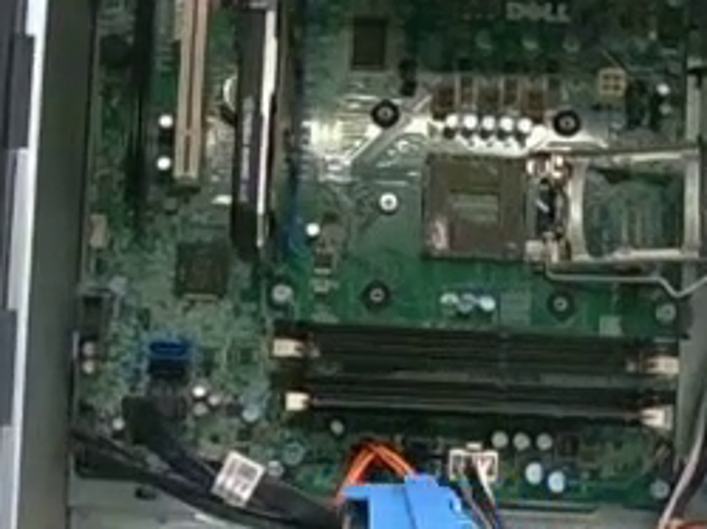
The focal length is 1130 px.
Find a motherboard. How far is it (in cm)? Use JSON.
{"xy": [400, 182], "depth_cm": 45.9}
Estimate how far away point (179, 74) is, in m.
0.453
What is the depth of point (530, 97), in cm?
45.4
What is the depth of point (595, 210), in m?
0.456
